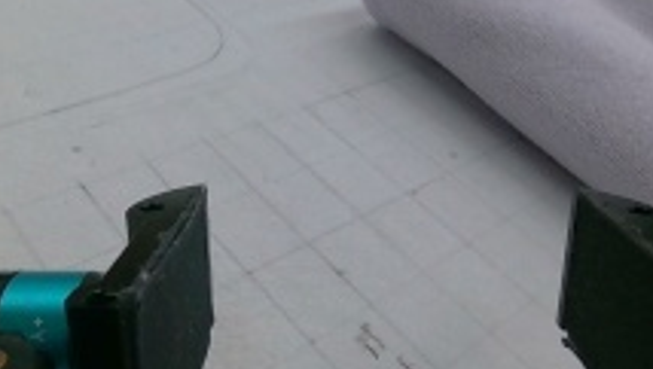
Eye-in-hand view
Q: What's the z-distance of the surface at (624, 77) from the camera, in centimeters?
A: Maybe 20.2 centimeters.
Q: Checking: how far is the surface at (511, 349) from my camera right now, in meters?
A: That's 0.162 meters.
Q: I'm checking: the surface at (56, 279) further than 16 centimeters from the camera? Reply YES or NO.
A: NO
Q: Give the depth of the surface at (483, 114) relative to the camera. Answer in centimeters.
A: That's 24.1 centimeters.
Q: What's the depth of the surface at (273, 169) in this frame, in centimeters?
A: 19.4 centimeters.
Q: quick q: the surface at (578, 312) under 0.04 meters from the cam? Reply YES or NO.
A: NO
